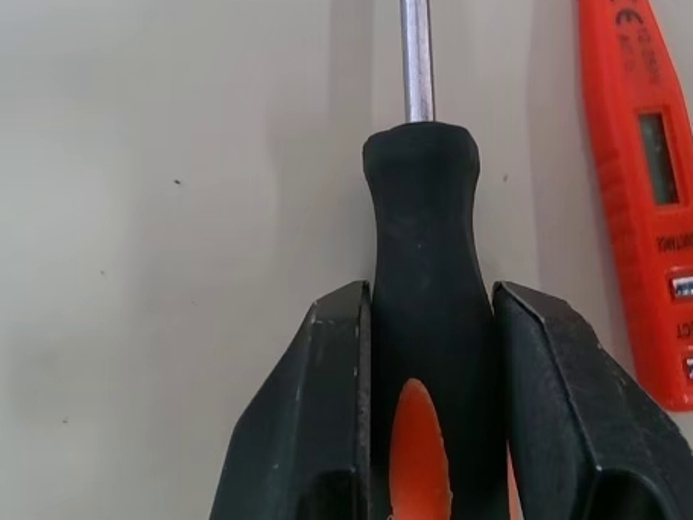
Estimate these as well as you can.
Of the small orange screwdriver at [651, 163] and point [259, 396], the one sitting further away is the small orange screwdriver at [651, 163].
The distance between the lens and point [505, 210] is 11.1 centimeters.
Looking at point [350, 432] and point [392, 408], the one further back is point [392, 408].
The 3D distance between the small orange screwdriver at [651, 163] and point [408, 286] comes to 5.1 centimeters.
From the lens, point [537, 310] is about 8.2 centimeters away.
